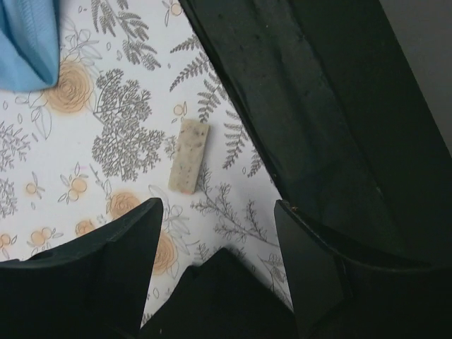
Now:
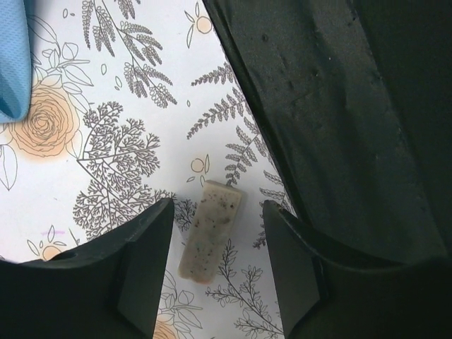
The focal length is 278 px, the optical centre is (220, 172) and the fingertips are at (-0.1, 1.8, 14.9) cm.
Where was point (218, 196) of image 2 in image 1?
[192, 127]
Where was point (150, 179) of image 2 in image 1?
[145, 122]
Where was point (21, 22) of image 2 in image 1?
[50, 17]
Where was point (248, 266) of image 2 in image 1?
[220, 183]
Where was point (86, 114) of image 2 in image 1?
[98, 79]
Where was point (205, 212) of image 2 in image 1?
[184, 139]
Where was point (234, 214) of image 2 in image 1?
[205, 139]
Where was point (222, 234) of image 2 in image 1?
[197, 155]
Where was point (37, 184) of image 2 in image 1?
[66, 133]
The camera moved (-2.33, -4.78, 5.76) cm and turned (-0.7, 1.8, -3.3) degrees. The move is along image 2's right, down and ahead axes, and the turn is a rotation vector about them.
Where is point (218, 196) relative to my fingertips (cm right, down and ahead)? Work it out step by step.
In image 1: (192, 127)
Lens distortion: small
Without the rotation = (192, 127) rotated by (0.7, -1.8, 3.3) degrees = (186, 122)
Parallax in y = 122 − 196 = -74 px
Pixels from centre = 122 − 172 = -50 px
Depth = (focal length × move down − pixels from centre × move ahead) ÷ parallax = (278 × (-4.78) − (-50) × 5.76) ÷ (-74) = (-1328.84 − (-288)) ÷ (-74) = -1040.84 ÷ (-74) = 14.1 cm
Right of the camera = (x − centre x) × depth ÷ focal length = (218 − 220) × 14.1 ÷ 278 = -0.1 cm
Down from the camera = (y − centre y) × depth ÷ focal length = (196 − 172) × 14.1 ÷ 278 = 1.2 cm
From the fingertips = (right, down, depth) − fingertips = (-0.1, 1.2, 14.1) − (-0.1, 1.8, 14.9) = (0.0, -0.6, -0.8) cm
Would the fingertips close on that exact spot? yes
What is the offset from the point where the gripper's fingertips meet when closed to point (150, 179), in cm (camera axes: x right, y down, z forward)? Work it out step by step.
In image 1: (145, 122)
Lens distortion: small
Without the rotation = (145, 122) rotated by (0.7, -1.8, 3.3) degrees = (139, 113)
Parallax in y = 113 − 179 = -66 px
Pixels from centre = 113 − 172 = -59 px
Depth = (focal length × move down − pixels from centre × move ahead) ÷ parallax = (278 × (-4.78) − (-59) × 5.76) ÷ (-66) = (-1328.84 − (-339.84)) ÷ (-66) = -989 ÷ (-66) = 15.0 cm
Right of the camera = (x − centre x) × depth ÷ focal length = (150 − 220) × 15.0 ÷ 278 = -3.8 cm
Down from the camera = (y − centre y) × depth ÷ focal length = (179 − 172) × 15.0 ÷ 278 = 0.4 cm
From the fingertips = (right, down, depth) − fingertips = (-3.8, 0.4, 15.0) − (-0.1, 1.8, 14.9) = (-3.7, -1.4, 0.1) cm
Would the fingertips close on that exact spot? maybe
